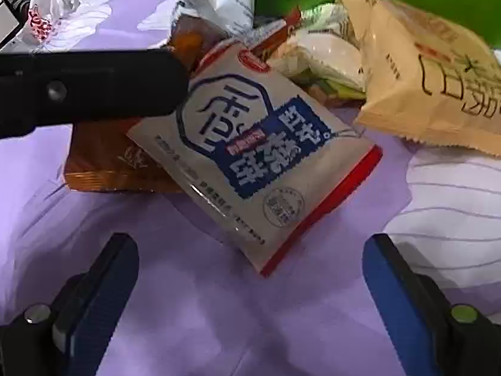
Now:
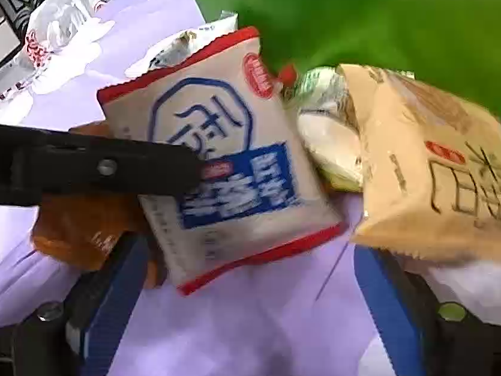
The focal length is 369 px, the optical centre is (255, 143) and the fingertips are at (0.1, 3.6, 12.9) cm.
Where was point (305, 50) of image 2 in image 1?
out of view
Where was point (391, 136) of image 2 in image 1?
[385, 42]
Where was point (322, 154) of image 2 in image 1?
[329, 65]
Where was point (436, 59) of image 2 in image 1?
out of view
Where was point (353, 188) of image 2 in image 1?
[359, 96]
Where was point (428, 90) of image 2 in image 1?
[418, 12]
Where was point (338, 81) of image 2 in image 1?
[339, 10]
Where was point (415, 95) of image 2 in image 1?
[405, 13]
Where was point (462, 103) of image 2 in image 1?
[448, 23]
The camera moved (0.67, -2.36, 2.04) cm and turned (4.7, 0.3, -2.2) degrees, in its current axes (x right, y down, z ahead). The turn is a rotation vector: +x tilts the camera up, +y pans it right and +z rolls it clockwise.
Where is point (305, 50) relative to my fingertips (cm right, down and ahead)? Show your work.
Same point in image 1: out of view, so can't triangulate
Depth by eye: about 20.9 cm
Right of the camera = (x - centre x) * depth / focal length = (305 - 255) * 20.9 / 369 = 2.8 cm
Down from the camera = (y - centre y) * depth / focal length = (50 - 143) * 20.9 / 369 = -5.3 cm
Offset = (right, down, depth) - fingertips = (2.8, -5.3, 20.9) - (0.1, 3.6, 12.9) = (2.7, -8.9, 8.0) cm
Is that point where the fingertips would close? no
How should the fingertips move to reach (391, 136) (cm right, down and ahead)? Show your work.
Same point in image 1: (385, 42)
Lens distortion: too large to triangulate
Depth by eye: about 11.4 cm
Right of the camera: about 4.4 cm
Down from the camera: about -0.2 cm
Offset = (right, down, depth) - fingertips = (4.4, -0.2, 11.4) - (0.1, 3.6, 12.9) = (4.3, -3.8, -1.5) cm
Is that point where the fingertips would close? no
